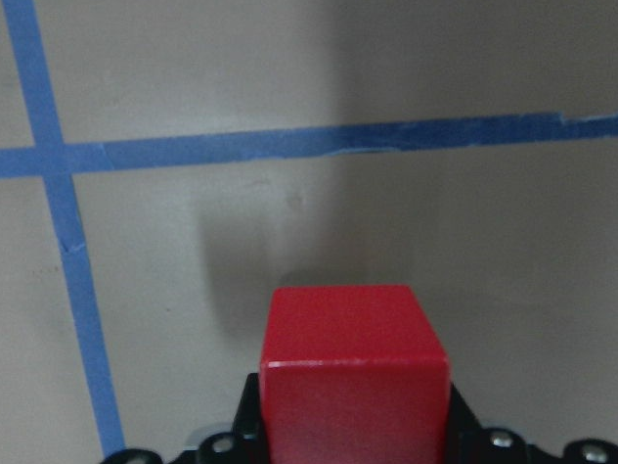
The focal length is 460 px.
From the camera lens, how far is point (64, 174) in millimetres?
159

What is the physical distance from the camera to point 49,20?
0.471ft

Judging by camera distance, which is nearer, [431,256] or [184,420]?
[431,256]

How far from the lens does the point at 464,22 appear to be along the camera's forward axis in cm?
14.5

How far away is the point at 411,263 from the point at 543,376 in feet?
0.252

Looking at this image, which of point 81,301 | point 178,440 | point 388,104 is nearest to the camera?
point 388,104

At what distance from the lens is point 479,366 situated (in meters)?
0.186

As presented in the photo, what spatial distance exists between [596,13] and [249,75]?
11.4cm

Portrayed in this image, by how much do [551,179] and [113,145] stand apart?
154 mm

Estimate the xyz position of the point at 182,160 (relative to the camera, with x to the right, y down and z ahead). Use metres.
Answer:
(-0.044, -0.025, 0.159)

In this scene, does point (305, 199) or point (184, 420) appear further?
point (184, 420)

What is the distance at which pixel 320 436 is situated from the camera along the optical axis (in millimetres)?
123

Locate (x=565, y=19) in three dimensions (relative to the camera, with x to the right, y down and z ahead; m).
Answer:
(0.083, -0.069, 0.145)

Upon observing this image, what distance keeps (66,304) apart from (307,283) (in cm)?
9.2

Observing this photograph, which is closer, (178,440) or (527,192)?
(527,192)

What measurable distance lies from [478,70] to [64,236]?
0.156m

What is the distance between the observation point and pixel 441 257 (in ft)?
0.562

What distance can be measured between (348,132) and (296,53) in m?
0.031

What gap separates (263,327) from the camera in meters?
0.180

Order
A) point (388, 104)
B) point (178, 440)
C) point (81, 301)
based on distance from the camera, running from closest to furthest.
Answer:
1. point (388, 104)
2. point (81, 301)
3. point (178, 440)

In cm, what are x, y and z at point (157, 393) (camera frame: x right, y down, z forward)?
(-6.2, 6.6, 18.7)

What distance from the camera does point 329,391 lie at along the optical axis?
120 millimetres

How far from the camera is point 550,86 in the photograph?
152mm
